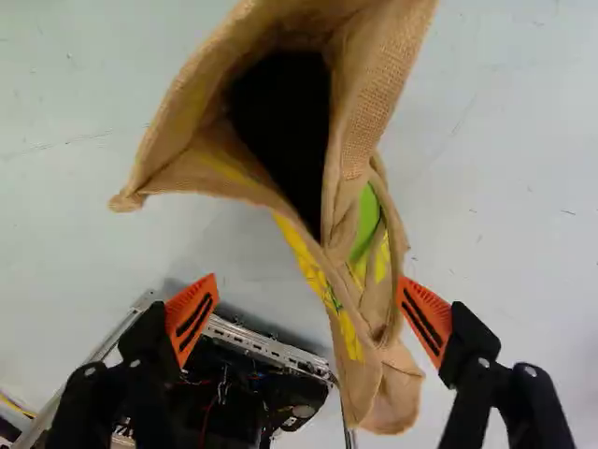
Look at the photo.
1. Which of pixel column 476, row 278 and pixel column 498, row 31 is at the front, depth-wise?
pixel column 498, row 31
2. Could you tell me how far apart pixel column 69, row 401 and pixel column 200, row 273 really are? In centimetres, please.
49cm
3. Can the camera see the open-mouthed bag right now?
yes
